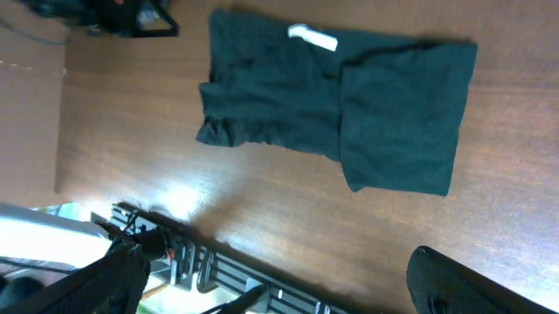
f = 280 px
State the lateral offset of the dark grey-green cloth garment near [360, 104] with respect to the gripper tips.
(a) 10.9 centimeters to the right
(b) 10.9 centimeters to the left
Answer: a
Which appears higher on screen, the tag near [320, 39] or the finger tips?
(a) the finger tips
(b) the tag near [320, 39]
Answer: b
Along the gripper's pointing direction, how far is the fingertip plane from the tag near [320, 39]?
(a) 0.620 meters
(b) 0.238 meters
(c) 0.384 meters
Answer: c
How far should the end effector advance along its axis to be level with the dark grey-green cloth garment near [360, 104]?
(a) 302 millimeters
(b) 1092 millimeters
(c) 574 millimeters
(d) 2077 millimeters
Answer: a
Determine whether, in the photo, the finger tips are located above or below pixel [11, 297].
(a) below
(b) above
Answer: b
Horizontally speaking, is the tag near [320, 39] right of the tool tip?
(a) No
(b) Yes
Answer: b
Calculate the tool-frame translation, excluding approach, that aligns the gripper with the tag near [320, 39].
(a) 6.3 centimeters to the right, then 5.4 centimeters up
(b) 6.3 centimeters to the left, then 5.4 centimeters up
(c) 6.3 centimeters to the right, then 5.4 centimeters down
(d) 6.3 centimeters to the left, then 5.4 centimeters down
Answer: a
